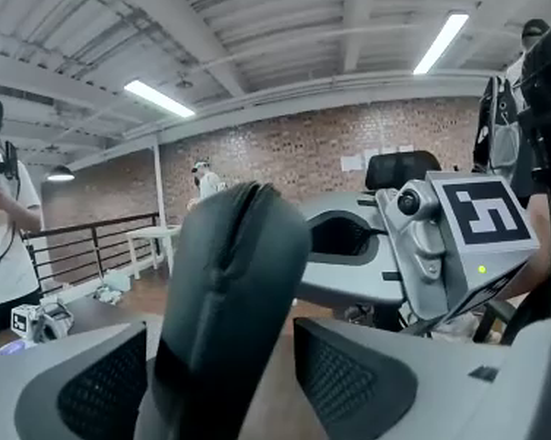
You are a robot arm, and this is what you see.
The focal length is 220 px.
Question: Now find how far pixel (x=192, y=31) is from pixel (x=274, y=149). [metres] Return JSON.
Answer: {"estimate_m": 2.297}

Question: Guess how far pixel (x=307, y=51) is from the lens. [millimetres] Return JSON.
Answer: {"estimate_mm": 2641}

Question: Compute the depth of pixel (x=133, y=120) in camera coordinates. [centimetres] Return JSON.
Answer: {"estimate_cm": 302.9}

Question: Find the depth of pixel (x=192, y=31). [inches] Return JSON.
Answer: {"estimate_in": 58.9}

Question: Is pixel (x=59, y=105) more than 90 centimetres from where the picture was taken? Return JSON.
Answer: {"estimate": true}

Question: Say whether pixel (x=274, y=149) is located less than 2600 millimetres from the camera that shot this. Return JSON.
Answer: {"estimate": false}

